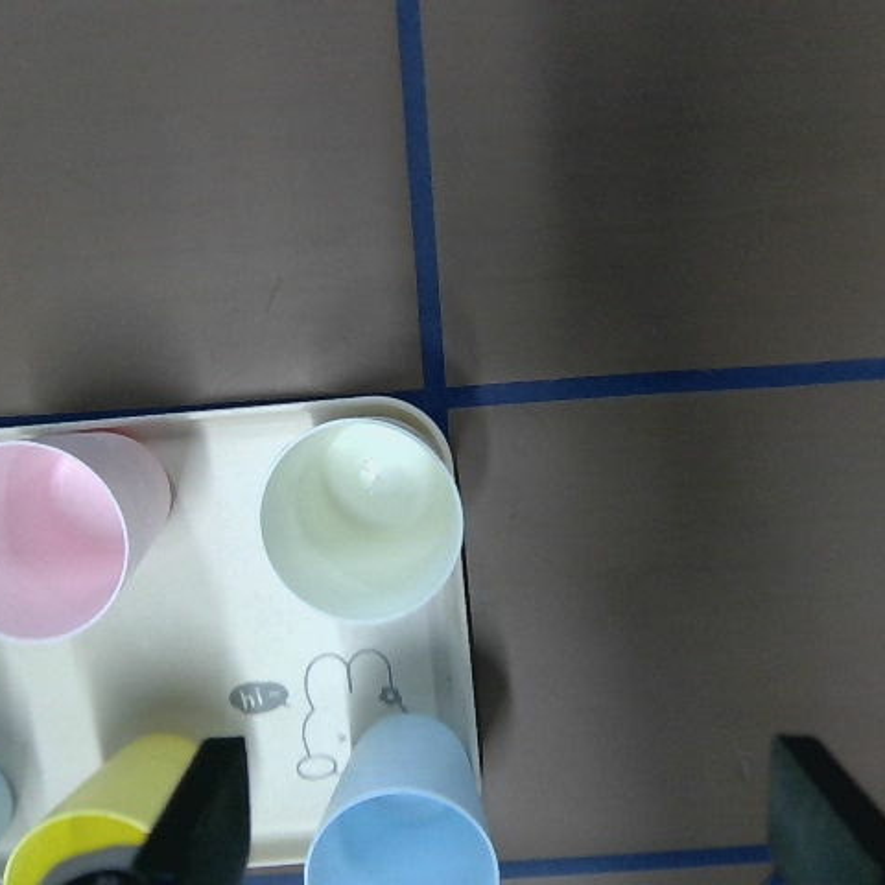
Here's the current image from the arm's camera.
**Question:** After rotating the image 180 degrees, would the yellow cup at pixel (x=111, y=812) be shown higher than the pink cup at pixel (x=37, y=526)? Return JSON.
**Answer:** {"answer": "yes"}

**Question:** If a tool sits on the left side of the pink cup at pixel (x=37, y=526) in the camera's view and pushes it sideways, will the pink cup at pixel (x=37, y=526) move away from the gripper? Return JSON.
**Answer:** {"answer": "no"}

